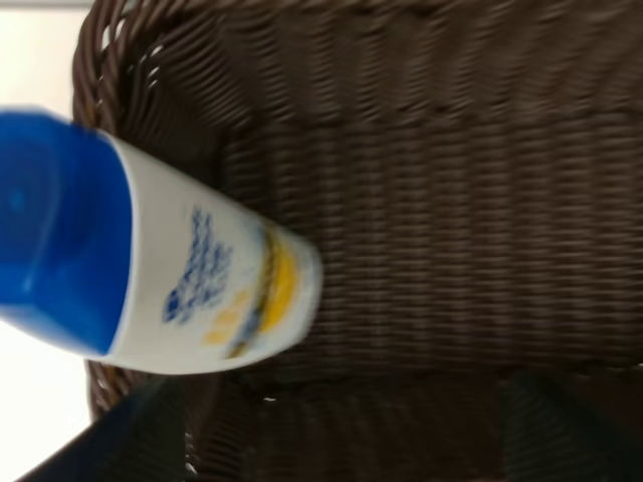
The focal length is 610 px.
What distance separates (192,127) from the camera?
27.2 centimetres

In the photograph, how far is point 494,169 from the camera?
307 millimetres

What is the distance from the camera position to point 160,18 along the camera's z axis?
214mm

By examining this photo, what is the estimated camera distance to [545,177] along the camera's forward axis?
30.9 centimetres

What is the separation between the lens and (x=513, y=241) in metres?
0.310

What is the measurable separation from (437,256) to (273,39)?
137 mm

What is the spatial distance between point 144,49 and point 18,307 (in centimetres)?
10.4

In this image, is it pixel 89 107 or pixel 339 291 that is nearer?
pixel 89 107

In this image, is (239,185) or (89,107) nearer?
(89,107)

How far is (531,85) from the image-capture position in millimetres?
278

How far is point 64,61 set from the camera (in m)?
0.290

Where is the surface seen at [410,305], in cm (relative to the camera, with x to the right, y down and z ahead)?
(4.6, 3.5, 30.9)

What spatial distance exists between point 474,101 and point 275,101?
94mm

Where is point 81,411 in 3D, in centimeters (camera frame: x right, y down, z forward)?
(-11.9, 8.7, 30.7)

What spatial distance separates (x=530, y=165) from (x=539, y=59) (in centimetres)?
6.4

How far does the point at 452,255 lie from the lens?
1.013ft

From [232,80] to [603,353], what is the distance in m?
0.227

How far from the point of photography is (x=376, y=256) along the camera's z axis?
0.308 m

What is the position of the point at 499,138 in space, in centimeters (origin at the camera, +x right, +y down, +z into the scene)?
(8.9, -4.9, 30.5)

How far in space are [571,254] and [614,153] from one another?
0.055 meters
